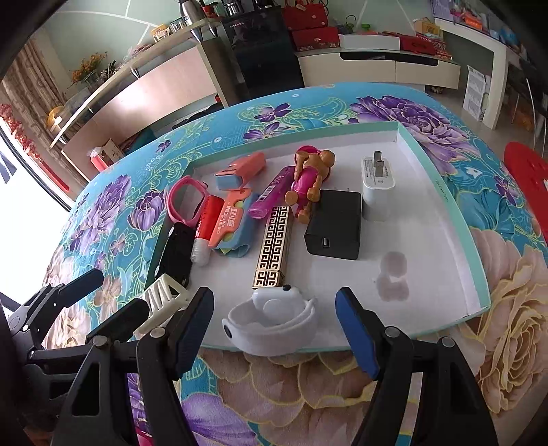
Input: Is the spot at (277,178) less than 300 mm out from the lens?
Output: yes
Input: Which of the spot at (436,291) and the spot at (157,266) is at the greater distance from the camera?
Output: Of the spot at (436,291) and the spot at (157,266), the one farther from the camera is the spot at (157,266).
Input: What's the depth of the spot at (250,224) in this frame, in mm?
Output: From the lens, the spot at (250,224) is about 195 mm away.
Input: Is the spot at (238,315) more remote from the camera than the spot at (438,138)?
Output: no
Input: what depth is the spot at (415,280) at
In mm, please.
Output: The depth of the spot at (415,280) is 136 mm.
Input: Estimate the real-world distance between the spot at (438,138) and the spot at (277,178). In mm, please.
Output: A straight line from the spot at (438,138) to the spot at (277,178) would be 243 mm long.
